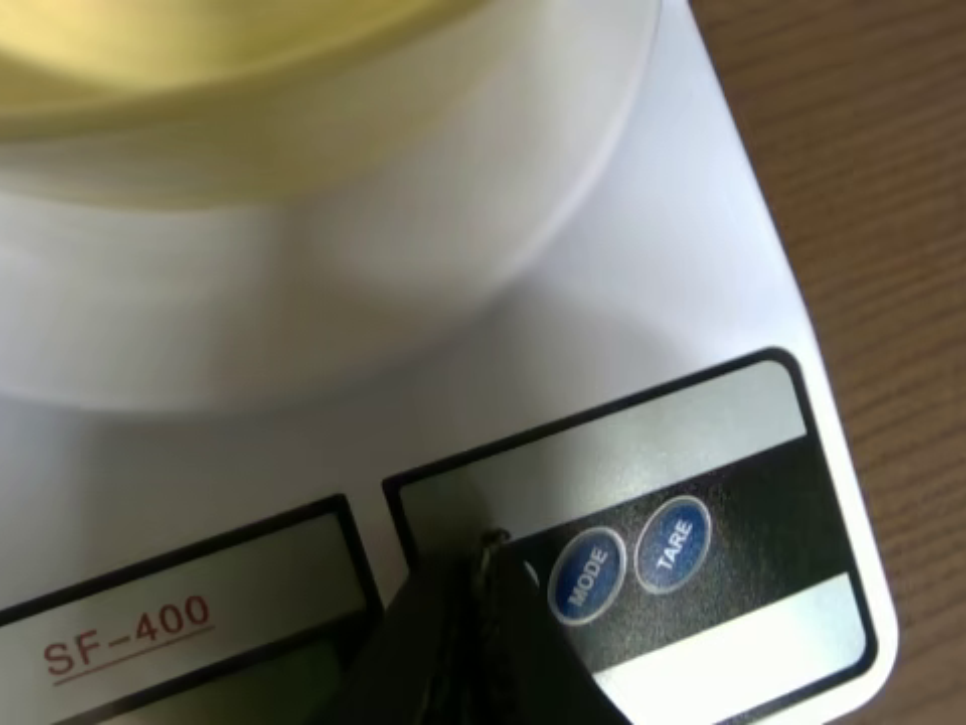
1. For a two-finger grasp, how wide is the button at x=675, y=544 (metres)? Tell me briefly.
The breadth of the button at x=675, y=544 is about 0.015 m.
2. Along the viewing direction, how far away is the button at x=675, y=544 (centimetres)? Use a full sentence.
The button at x=675, y=544 lies at roughly 10.1 cm from the camera.
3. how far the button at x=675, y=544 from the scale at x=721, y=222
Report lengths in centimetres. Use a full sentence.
The distance of the button at x=675, y=544 from the scale at x=721, y=222 is about 5.2 cm.
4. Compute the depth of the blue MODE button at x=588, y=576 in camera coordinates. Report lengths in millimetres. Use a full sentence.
The blue MODE button at x=588, y=576 sits 99 mm from the camera.
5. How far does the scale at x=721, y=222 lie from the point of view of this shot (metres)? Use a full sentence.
From the lens, the scale at x=721, y=222 is about 0.105 m away.
